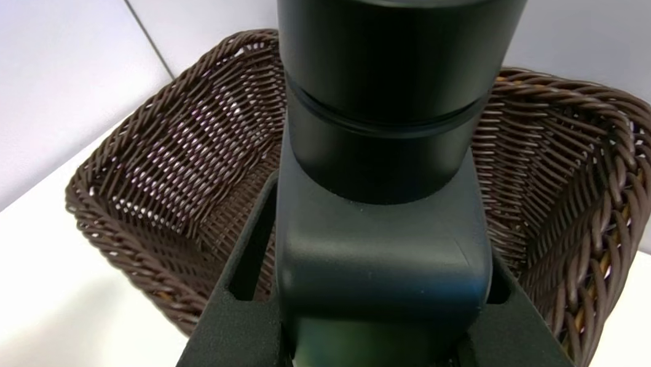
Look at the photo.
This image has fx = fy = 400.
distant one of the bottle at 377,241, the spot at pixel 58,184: spot at pixel 58,184
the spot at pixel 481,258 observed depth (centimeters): 6
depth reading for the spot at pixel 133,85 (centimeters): 51
